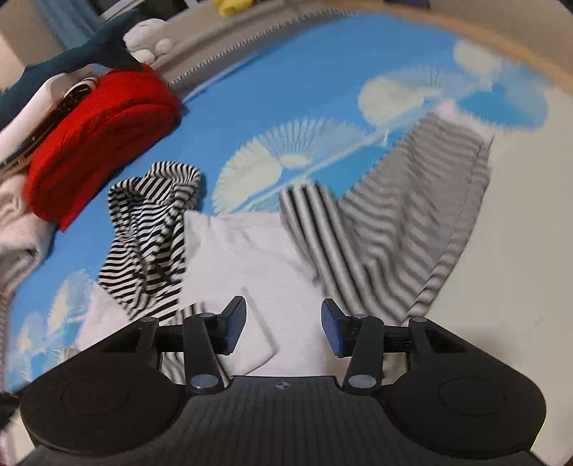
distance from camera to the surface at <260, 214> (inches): 14.8
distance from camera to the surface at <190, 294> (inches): 13.8
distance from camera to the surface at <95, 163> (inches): 24.4
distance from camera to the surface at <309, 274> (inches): 11.5
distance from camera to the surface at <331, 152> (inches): 15.7
